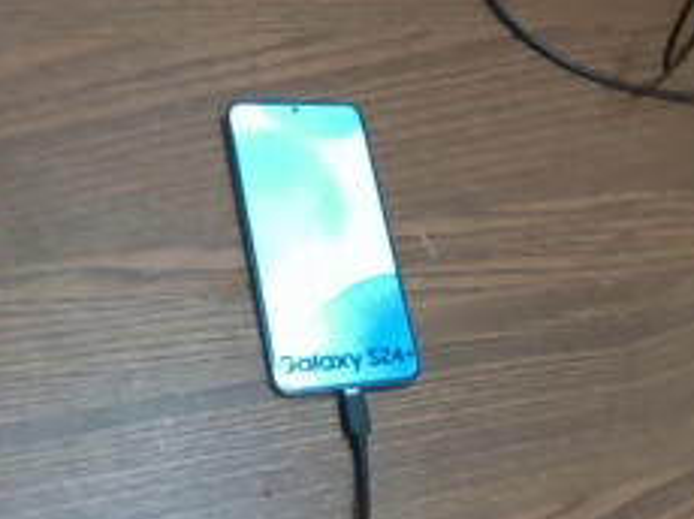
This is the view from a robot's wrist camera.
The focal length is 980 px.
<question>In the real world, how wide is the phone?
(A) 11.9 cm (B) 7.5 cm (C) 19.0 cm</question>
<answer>(B) 7.5 cm</answer>
